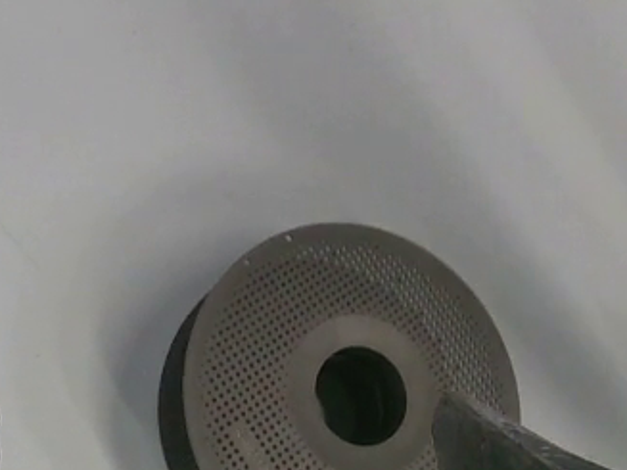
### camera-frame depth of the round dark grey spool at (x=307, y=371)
About 39.7 centimeters.

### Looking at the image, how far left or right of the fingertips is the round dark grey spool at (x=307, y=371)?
Right by 4.7 centimeters.

